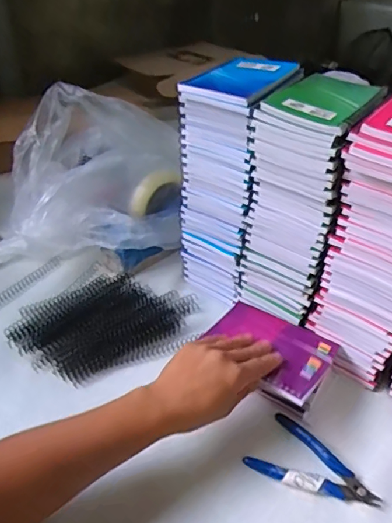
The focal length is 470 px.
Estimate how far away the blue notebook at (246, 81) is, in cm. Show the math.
Opposite edges: (177, 91), (299, 64)
Actual size parallel to the image plane ≈ 13.6 cm
Apparent size = √((299 - 177)² + (91 - 64)²) = 125 px
Depth = focal length · actual size / apparent size = 470 · 13.6 / 125 = 51.1 cm
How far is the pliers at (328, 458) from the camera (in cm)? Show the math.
Opposite edges: (278, 423), (381, 499)
Actual size parallel to the image plane ≈ 12.3 cm
Apparent size = √((381 - 278)² + (499 - 423)²) = 128 px
Depth = focal length · actual size / apparent size = 470 · 12.3 / 128 = 45.2 cm
